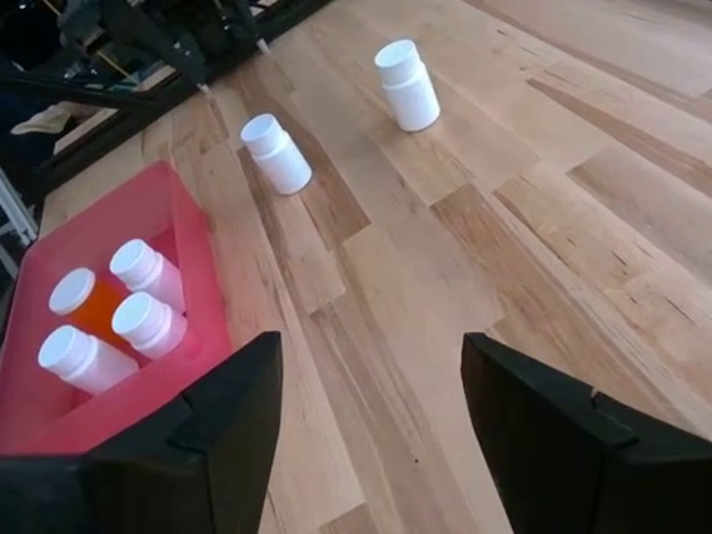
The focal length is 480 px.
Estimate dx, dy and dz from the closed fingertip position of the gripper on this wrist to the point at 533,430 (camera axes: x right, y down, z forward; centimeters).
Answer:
(2.3, 0.7, -3.2)

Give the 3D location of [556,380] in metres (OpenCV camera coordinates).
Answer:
(0.033, 0.019, 0.082)

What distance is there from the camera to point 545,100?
40.3 centimetres

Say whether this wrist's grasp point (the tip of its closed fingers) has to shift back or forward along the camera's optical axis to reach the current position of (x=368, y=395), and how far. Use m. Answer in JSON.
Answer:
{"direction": "forward", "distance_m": 0.203}

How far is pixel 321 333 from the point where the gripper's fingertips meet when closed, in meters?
0.252

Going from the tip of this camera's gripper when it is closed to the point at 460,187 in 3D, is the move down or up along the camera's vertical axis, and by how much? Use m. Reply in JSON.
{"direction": "up", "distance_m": 0.081}

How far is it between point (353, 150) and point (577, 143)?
0.651ft

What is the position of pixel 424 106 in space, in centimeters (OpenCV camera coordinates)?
(6.0, -14.2, 43.0)

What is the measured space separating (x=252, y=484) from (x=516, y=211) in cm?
31.0

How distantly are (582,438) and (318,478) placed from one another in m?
0.258

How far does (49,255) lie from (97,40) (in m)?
0.238

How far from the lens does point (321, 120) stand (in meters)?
0.527

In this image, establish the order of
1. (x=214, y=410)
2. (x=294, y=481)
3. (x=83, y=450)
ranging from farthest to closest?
(x=83, y=450) > (x=294, y=481) > (x=214, y=410)

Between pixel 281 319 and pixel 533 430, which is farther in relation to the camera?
pixel 281 319

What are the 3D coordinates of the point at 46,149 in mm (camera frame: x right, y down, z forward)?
(-503, -192, 752)

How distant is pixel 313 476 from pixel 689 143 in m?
0.323

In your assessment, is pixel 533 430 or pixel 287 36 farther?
pixel 287 36

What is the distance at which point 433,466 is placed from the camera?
0.271m

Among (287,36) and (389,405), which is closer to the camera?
(389,405)

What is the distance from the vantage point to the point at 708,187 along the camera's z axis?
0.302 meters

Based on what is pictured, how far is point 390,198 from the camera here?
41.1 cm

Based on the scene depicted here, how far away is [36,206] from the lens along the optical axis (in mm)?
726

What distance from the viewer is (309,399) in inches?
12.92

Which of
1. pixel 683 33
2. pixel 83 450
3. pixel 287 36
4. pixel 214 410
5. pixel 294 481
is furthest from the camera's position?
pixel 287 36

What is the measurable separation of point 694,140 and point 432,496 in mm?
281

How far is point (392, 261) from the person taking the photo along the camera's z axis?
0.370 metres

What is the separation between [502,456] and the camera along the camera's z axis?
8.8 centimetres
